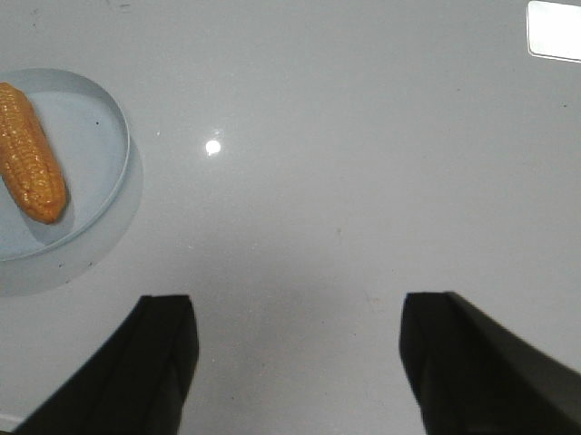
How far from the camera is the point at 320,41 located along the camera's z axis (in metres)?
0.457

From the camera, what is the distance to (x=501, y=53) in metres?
0.452

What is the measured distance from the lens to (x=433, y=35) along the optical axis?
1.514ft

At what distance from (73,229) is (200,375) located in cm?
16.0

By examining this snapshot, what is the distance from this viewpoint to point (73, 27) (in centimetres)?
46.2

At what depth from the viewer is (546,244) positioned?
370 millimetres

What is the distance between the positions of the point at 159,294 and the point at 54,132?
18.6 cm

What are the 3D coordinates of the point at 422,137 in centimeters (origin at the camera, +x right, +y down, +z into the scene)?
(12.4, -6.4, 41.1)

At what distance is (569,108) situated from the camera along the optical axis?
0.426 meters

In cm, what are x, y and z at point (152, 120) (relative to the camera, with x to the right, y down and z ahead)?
(-12.6, -8.0, 41.6)

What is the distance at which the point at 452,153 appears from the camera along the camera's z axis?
1.327 feet

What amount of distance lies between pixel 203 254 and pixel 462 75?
30.1cm

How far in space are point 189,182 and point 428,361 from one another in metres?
0.324

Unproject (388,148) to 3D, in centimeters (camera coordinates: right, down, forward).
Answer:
(9.1, -5.3, 40.6)

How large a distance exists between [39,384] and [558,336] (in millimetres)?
384

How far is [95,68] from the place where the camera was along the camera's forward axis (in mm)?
440

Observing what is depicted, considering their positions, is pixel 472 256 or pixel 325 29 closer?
pixel 472 256

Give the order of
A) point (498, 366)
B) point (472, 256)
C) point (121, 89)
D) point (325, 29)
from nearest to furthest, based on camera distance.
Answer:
point (498, 366), point (472, 256), point (121, 89), point (325, 29)

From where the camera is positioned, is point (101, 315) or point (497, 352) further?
point (101, 315)

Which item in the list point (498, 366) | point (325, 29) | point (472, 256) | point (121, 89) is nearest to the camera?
point (498, 366)

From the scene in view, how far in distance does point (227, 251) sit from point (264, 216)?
43 mm

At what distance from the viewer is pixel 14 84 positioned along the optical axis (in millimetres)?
426

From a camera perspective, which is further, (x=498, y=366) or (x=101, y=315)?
(x=101, y=315)
